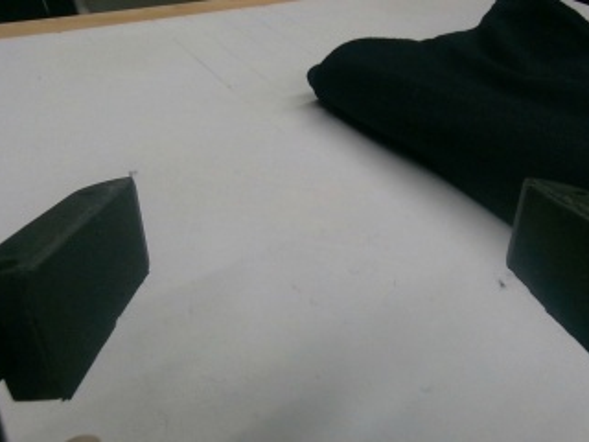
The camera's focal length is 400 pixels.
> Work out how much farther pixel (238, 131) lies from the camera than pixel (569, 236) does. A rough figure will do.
7 inches
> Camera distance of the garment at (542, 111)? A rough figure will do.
10 inches
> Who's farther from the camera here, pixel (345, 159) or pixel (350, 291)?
pixel (345, 159)
